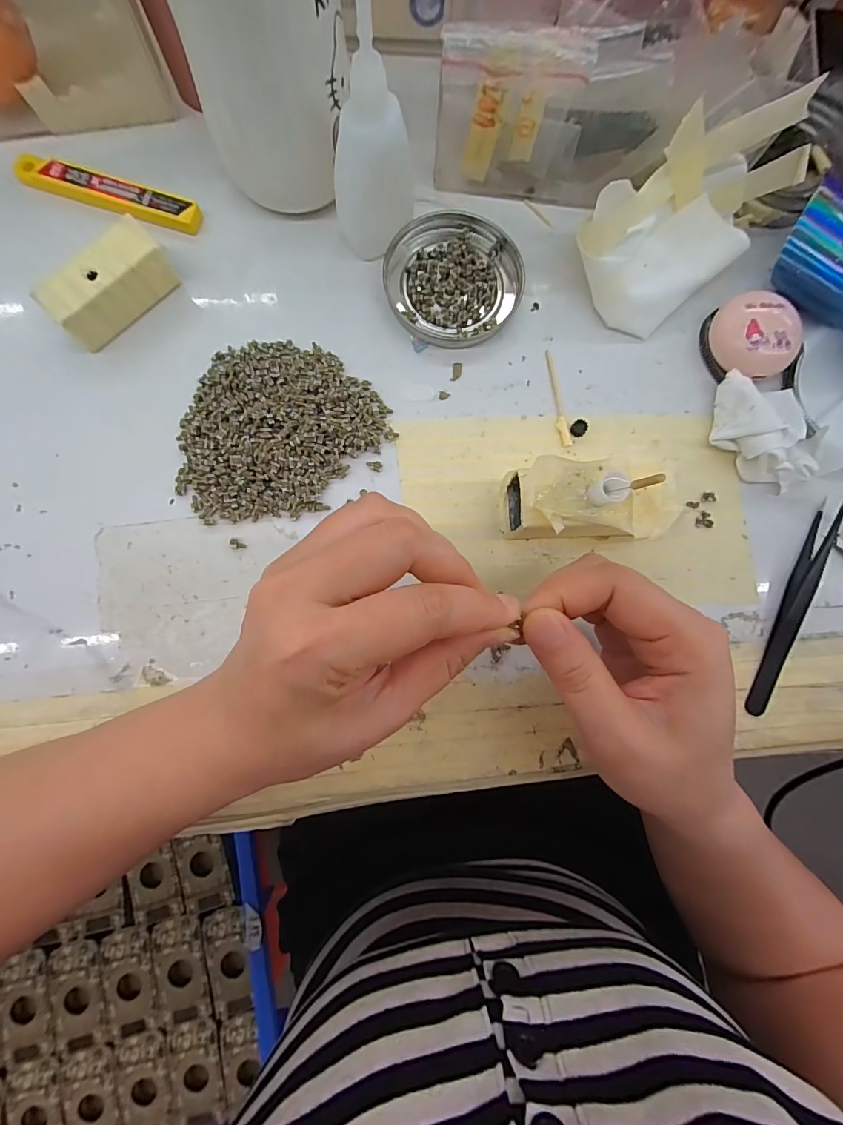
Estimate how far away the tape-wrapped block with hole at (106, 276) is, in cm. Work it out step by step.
Opposite edges: (58, 325), (160, 244)
Real size ≈ 6.9 cm
Apparent size = sqrt((160 - 58)^2 + (325 - 244)^2) = 130 px
Focal length ≈ 440 px
Distance from the camera = focal length * real size / apparent size = 440 * 6.9 / 130 = 23.4 cm
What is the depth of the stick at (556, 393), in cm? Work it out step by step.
Opposite edges: (546, 351), (568, 449)
Real size ≈ 5.8 cm
Apparent size = sqrt((568 - 546)^2 + (449 - 351)^2) = 100 px
Distance from the camera = focal length * real size / apparent size = 440 * 5.8 / 100 = 25.5 cm
